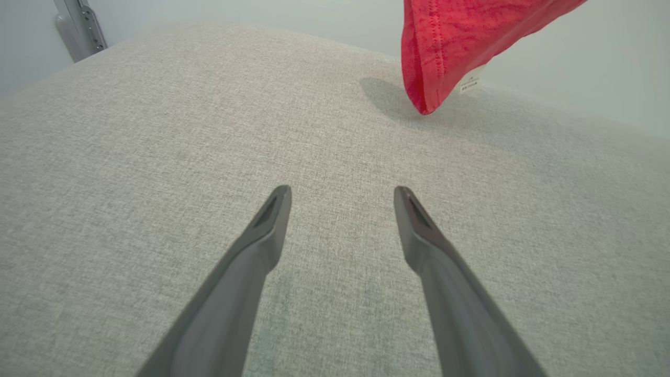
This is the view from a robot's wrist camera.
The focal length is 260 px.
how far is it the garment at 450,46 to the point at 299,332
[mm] 215
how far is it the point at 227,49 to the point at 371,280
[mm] 300
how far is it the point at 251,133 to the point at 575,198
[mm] 283
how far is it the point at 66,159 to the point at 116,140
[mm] 31
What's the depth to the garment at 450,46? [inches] 7.5
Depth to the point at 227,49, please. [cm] 29.8
